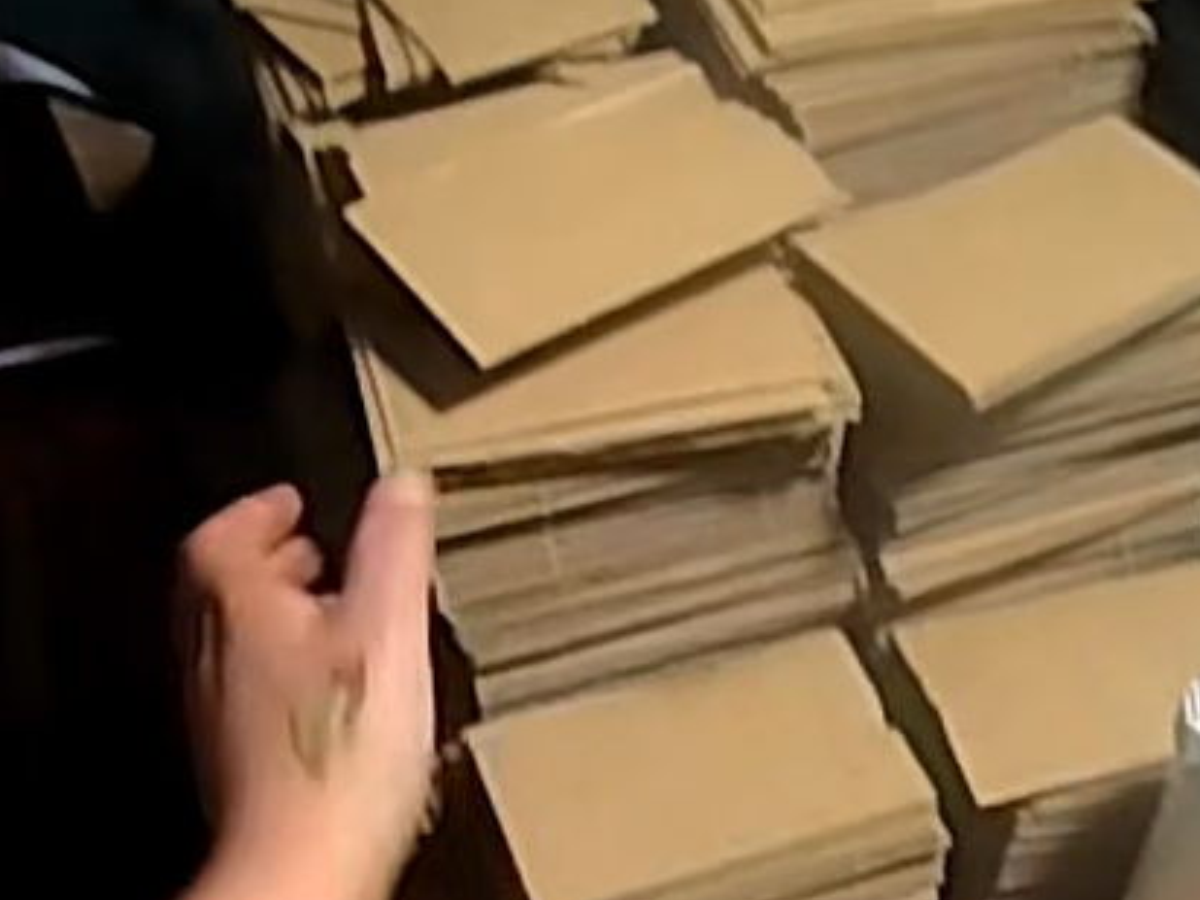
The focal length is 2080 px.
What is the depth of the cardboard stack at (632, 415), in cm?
69.3
